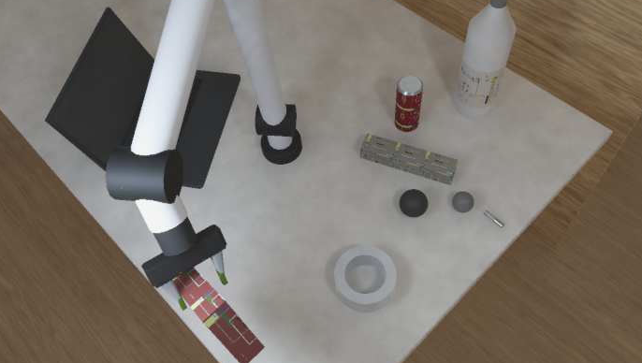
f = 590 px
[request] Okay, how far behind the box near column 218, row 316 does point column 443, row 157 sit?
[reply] Roughly 49 cm
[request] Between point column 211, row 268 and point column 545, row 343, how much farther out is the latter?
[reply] Roughly 66 cm
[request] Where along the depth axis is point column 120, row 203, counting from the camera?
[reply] Roughly 125 cm
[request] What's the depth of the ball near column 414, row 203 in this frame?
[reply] Roughly 115 cm
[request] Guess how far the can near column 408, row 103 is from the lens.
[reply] Roughly 121 cm
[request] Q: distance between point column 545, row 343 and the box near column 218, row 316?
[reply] Roughly 140 cm
